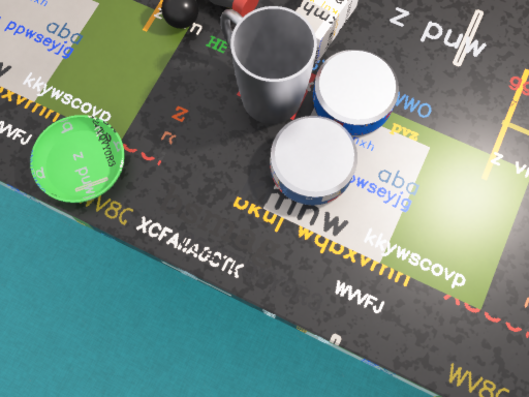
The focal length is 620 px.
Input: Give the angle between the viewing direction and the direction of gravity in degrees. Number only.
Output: 18
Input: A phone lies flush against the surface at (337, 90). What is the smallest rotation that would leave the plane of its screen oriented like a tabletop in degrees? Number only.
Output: 0
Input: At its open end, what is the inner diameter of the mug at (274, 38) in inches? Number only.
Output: 2.9
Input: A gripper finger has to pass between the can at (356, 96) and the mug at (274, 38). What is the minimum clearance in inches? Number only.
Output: 0.3
